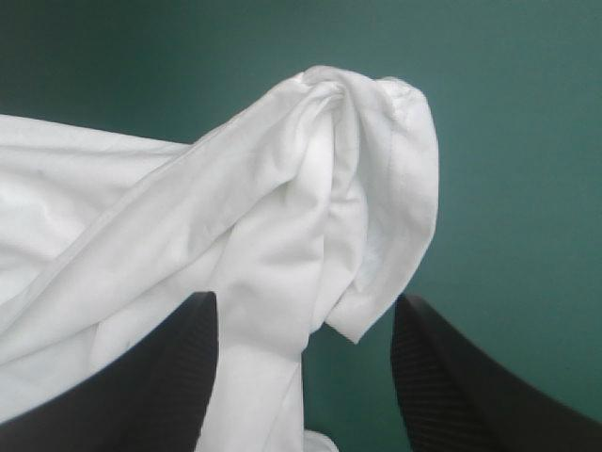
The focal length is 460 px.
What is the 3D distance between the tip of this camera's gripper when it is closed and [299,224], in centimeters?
11.0

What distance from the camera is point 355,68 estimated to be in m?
0.271

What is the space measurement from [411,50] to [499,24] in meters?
0.052

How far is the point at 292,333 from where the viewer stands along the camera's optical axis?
241 millimetres

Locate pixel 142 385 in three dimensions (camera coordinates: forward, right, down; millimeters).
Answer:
(76, -26, 30)

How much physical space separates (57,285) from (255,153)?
0.142 m

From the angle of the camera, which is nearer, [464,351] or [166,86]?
[464,351]

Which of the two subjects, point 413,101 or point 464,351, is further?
point 413,101

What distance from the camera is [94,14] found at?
11.00 inches

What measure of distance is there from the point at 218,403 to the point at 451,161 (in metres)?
0.191

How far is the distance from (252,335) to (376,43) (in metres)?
0.179

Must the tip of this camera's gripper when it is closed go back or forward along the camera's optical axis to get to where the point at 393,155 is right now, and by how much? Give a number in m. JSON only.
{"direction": "forward", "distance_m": 0.098}

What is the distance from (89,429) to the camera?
0.206 ft

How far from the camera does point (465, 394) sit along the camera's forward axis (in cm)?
7.6

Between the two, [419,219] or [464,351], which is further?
[419,219]

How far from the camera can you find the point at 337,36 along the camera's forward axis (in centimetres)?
27.2

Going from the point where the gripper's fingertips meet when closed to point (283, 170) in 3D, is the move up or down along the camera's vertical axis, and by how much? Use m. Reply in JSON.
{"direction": "up", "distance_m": 0.048}

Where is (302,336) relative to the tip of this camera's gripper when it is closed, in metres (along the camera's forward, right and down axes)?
(0.119, 0.000, 0.036)

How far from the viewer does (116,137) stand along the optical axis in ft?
0.903

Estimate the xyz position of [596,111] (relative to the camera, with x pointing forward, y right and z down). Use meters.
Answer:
(0.263, 0.167, -0.052)

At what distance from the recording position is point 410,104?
214 millimetres

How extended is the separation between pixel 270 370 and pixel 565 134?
0.692 feet

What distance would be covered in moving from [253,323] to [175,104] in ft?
0.440

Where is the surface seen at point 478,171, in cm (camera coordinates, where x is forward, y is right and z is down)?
(26.6, 10.2, -1.8)

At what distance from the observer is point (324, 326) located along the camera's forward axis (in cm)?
26.8
